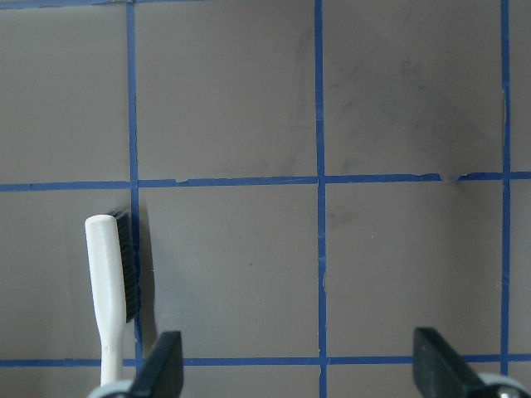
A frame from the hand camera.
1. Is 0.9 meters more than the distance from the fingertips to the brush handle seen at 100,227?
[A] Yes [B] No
[A]
